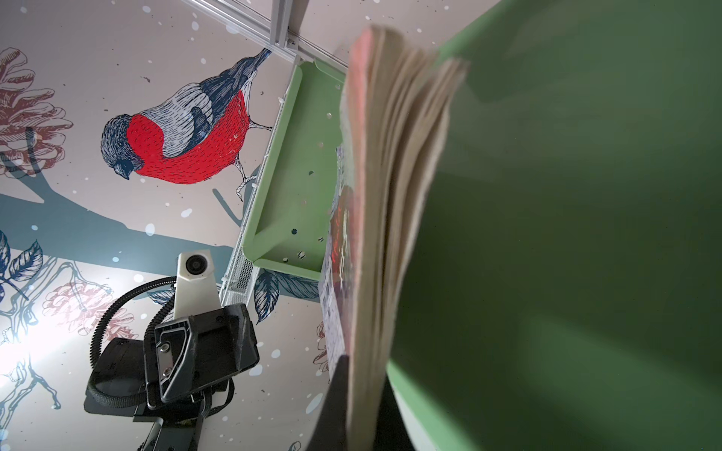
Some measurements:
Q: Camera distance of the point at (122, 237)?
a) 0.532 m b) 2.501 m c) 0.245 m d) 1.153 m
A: a
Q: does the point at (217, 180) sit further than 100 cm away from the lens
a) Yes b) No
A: b
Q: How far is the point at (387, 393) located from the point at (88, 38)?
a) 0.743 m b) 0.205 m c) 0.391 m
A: a
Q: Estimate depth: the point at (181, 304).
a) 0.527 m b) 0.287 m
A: b
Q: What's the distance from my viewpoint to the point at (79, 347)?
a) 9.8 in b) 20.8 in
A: b
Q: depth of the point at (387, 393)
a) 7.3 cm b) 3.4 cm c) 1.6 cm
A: a
